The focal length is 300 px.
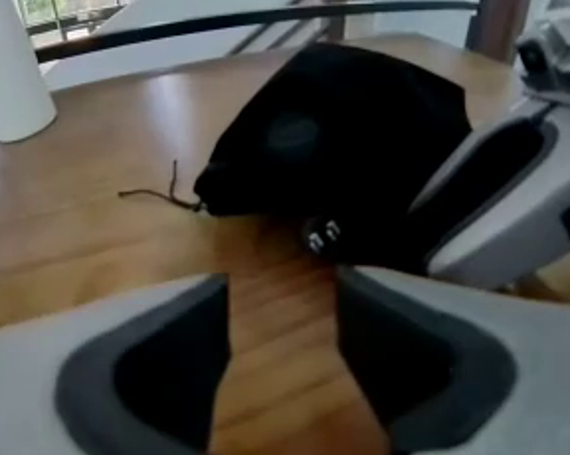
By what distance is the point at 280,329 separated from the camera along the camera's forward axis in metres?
0.180

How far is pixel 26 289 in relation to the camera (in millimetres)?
181

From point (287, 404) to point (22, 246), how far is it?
225 millimetres

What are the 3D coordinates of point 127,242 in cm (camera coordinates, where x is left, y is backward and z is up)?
(11.7, -21.6, -1.6)

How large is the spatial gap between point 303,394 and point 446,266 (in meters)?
0.095

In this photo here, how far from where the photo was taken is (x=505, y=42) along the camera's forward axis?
3.048 ft

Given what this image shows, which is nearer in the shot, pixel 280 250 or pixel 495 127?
pixel 495 127

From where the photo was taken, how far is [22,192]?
241 millimetres

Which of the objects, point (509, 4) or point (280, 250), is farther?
point (509, 4)

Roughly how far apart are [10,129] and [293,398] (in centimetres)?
42.3

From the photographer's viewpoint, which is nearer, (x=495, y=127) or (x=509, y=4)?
(x=495, y=127)

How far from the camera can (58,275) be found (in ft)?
0.628

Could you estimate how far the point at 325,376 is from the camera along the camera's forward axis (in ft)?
0.534

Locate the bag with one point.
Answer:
(329, 129)

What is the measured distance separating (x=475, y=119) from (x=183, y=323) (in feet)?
1.399

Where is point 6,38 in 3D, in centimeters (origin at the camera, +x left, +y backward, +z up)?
(33.6, -22.2, 19.5)

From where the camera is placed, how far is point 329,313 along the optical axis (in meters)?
0.185

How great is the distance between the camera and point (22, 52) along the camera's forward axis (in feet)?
0.821
